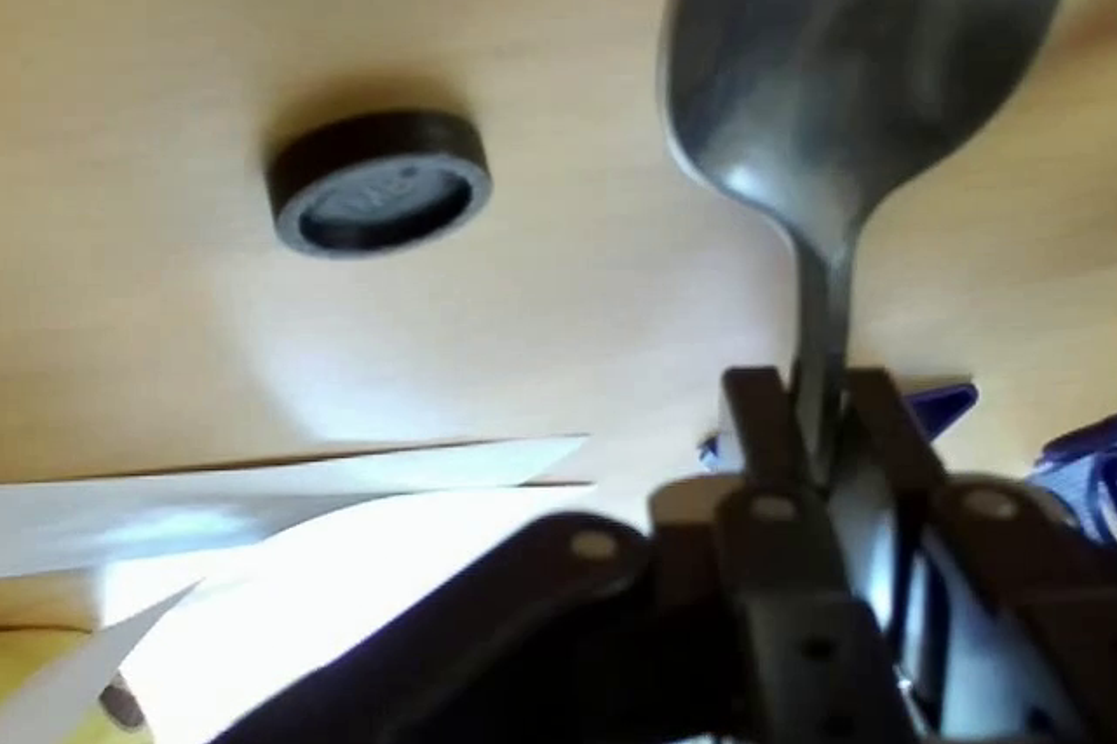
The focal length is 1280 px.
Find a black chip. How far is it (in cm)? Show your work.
Pixel: (380, 182)
Opposite edges: (272, 205), (485, 160)
Apparent size = sqrt((485 - 272)^2 + (205 - 160)^2) = 218 px
Real size: about 3.0 cm
Distance = focal length * real size / apparent size = 1280 * 3.0 / 218 = 17.6 cm
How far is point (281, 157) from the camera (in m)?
0.176
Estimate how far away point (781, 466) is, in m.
0.138
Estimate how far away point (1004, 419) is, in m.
0.513
